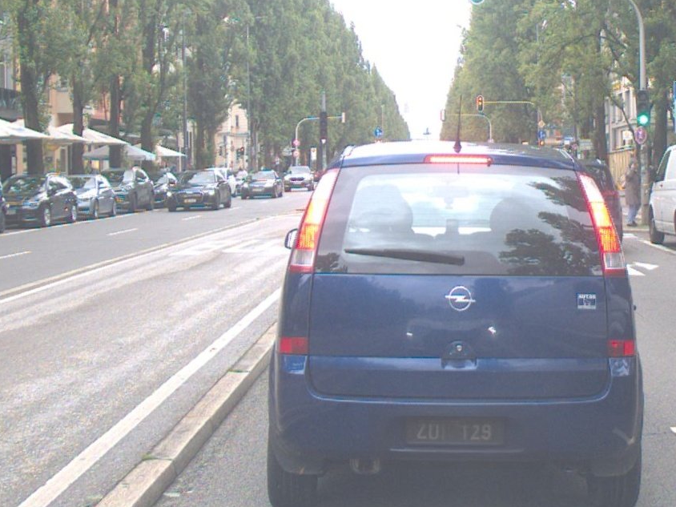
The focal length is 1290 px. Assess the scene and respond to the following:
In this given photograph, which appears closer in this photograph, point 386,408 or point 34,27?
point 386,408

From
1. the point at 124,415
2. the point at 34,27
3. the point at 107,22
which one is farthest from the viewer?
the point at 107,22

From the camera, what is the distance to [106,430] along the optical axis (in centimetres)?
723

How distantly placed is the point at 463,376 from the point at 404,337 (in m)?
0.28

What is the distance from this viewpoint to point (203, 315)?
12.6 metres

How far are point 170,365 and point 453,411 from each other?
4478mm

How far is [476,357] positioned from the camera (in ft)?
17.3

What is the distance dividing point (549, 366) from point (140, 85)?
64.9 meters

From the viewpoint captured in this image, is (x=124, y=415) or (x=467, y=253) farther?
(x=124, y=415)

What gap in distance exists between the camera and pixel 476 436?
17.2 feet

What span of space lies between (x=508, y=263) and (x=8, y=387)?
4.33 m

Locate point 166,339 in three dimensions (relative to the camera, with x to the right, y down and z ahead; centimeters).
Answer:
(-140, 67, 1091)

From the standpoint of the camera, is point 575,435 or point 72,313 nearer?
point 575,435

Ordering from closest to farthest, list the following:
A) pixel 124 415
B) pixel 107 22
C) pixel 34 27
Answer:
pixel 124 415, pixel 34 27, pixel 107 22

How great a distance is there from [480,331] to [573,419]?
51 cm

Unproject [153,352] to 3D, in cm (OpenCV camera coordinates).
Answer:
(-140, 71, 1015)

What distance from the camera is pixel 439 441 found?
5.36 m

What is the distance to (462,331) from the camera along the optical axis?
5.31 meters

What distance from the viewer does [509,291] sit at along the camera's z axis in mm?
5311

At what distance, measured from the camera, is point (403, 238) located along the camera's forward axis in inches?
218

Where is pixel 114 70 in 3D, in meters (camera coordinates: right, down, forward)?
(-10.47, -8.20, 61.72)

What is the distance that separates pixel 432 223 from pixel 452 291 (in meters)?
0.29

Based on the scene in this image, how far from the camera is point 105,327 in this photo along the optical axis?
11.7 meters
